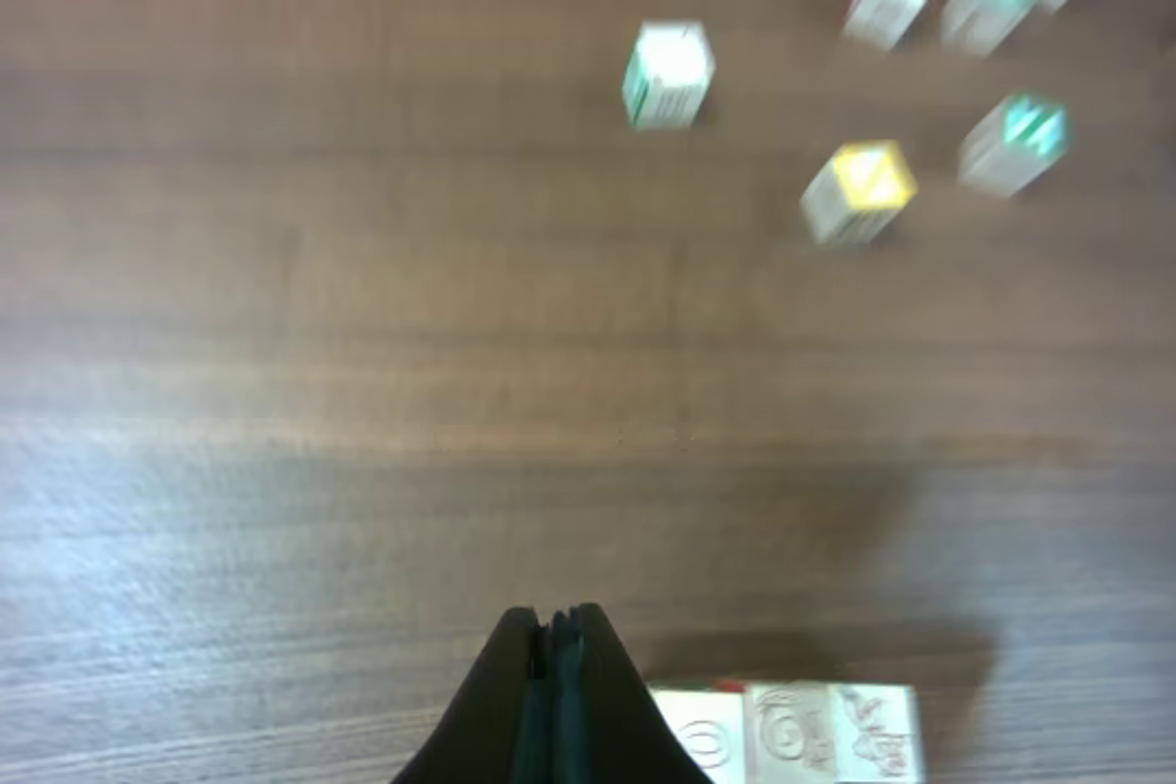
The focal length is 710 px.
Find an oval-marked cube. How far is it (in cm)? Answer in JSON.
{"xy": [863, 188], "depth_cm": 31.5}
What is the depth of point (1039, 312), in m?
0.343
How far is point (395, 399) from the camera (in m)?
0.276
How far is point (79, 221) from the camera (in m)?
0.281
